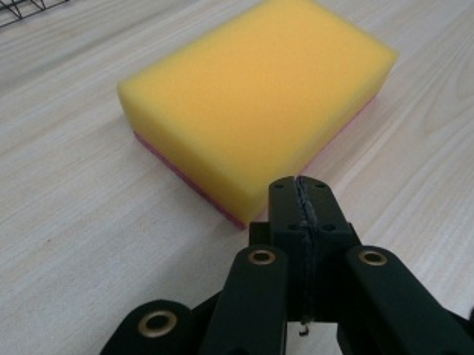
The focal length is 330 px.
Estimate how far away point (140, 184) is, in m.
0.138
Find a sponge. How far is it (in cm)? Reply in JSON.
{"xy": [239, 105], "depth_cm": 12.6}
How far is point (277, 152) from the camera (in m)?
0.119
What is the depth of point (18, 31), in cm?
17.0
